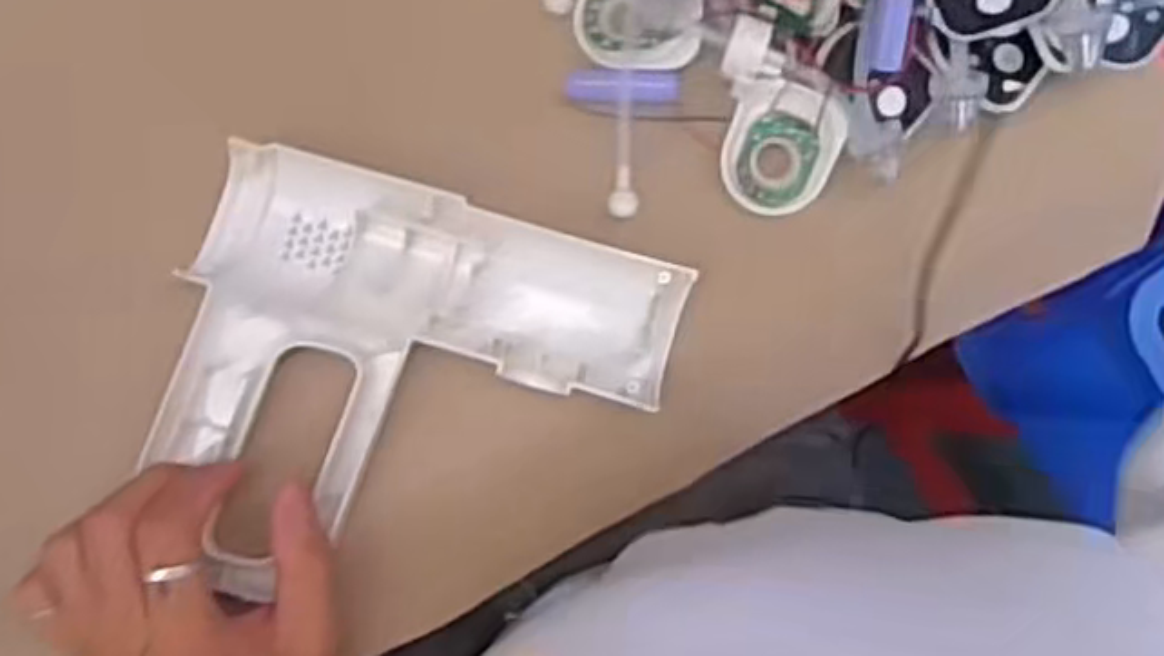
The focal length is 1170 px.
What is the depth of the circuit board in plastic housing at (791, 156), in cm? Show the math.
Opposite edges: (782, 78), (782, 216)
Physical size ~ 6.1 cm
Size in pixels = 216 - 78 = 138 px
Distance from the camera = focal length * physical size / size in pixels = 1170 * 6.1 / 138 = 51.7 cm
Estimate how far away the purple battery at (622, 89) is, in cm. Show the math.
Opposite edges: (564, 87), (679, 88)
Physical size ~ 5.1 cm
Size in pixels = sqrt((679 - 564)**2 + (88 - 87)**2) = 115 px
Distance from the camera = focal length * physical size / size in pixels = 1170 * 5.1 / 115 = 51.9 cm
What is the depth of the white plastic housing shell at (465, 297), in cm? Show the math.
Opposite edges: (186, 268), (659, 408)
Physical size ~ 21.3 cm
Size in pixels = sqrt((659 - 186)**2 + (408 - 268)**2) = 493 px
Distance from the camera = focal length * physical size / size in pixels = 1170 * 21.3 / 493 = 50.5 cm
